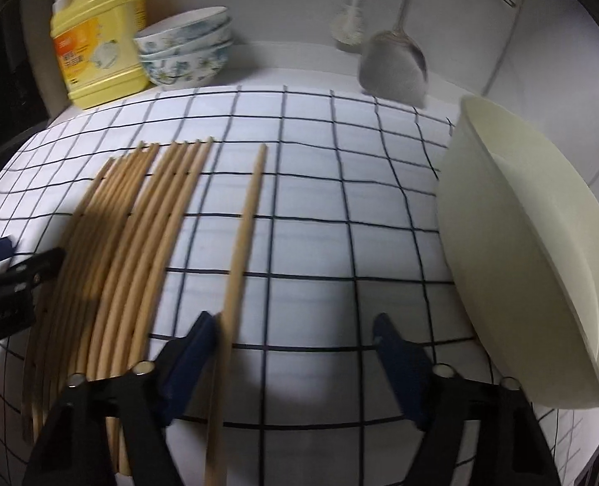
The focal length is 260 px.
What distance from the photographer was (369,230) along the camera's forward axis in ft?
0.524

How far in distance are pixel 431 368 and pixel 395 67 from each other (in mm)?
319

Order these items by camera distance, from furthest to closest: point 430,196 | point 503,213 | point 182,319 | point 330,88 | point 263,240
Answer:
point 330,88 → point 430,196 → point 263,240 → point 182,319 → point 503,213

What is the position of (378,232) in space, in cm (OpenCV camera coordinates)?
(5.1, -0.7, 16.0)

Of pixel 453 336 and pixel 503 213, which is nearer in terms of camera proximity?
pixel 503 213

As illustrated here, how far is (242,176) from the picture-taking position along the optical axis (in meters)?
0.174

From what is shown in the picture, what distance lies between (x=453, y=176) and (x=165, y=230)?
7.22 inches

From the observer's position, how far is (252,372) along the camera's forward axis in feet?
0.352

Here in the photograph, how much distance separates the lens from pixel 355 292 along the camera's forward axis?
0.136 metres

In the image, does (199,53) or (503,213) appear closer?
(503,213)

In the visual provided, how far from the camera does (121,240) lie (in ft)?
0.438

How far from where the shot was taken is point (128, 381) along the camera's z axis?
0.196ft

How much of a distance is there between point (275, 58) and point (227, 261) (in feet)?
1.065

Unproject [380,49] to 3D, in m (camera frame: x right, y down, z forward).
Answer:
(0.097, -0.233, 0.230)

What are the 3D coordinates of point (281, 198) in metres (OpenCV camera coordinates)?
(-0.012, -0.029, 0.166)

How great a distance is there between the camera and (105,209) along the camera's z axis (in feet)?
0.476

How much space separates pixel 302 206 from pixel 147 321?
0.115 m

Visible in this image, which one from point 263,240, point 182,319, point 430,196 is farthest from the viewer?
point 430,196

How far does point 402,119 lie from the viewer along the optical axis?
0.764 ft

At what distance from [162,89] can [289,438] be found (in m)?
0.357

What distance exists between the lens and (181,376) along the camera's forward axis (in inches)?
2.79

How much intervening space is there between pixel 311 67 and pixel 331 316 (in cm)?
35.3
